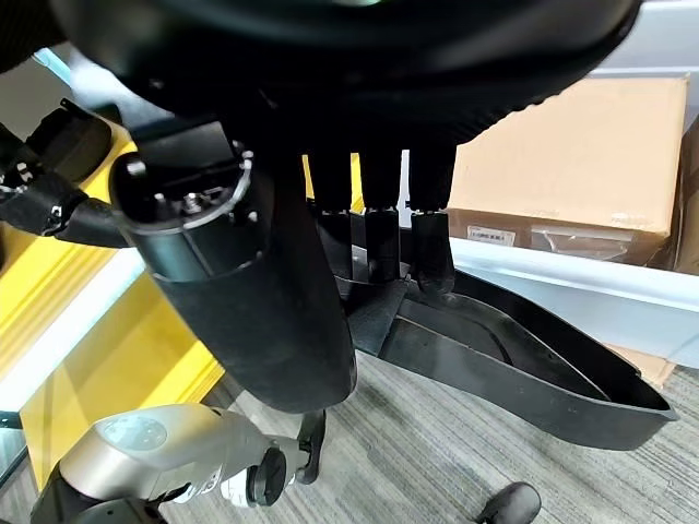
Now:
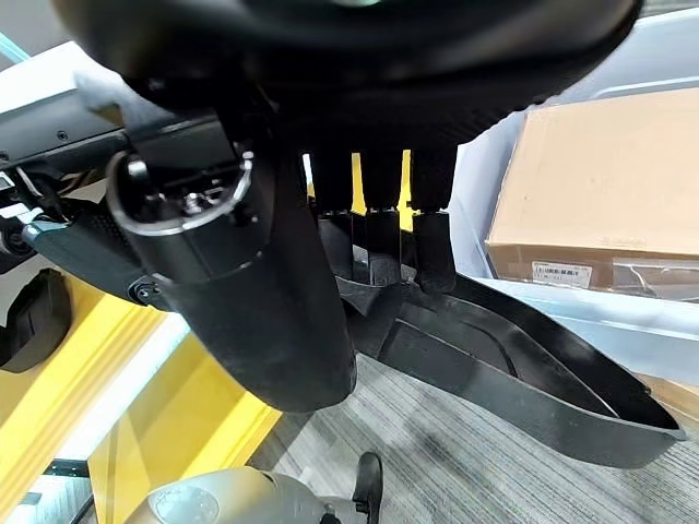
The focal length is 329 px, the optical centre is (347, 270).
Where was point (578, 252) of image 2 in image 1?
[504, 219]
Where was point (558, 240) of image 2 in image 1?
[490, 207]
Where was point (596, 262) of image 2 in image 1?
[518, 228]
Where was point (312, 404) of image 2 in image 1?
on the gripper
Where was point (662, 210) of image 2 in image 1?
[576, 186]
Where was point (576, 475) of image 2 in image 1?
[490, 416]
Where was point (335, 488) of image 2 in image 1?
[281, 432]
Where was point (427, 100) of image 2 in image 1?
on the gripper
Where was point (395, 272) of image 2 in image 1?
moved
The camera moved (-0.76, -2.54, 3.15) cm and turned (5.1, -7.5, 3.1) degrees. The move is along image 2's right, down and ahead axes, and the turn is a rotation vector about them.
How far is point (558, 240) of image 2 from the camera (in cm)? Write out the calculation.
Same point in image 1: (490, 207)
Lens distortion: small
Without the rotation = (490, 207) rotated by (-5.1, 7.5, -3.1) degrees = (539, 224)
Disparity in x = 539 - 558 = -19 px
Pixels from centre = 539 - 347 = 192 px
Depth = (focal length · move right - pixels from centre · move ahead) / disparity = (329 · (-0.76) - 192 · 3.15) / (-19) = (-250.04 - 604.8) / (-19) = -854.84 / (-19) = 45.0 cm
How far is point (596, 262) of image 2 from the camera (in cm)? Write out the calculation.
Same point in image 1: (518, 228)
Lens distortion: small
Without the rotation = (518, 228) rotated by (-5.1, 7.5, -3.1) degrees = (573, 244)
Disparity in x = 573 - 596 = -23 px
Pixels from centre = 573 - 347 = 226 px
Depth = (focal length · move right - pixels from centre · move ahead) / disparity = (329 · (-0.76) - 226 · 3.15) / (-23) = (-250.04 - 711.9) / (-23) = -961.94 / (-23) = 41.8 cm
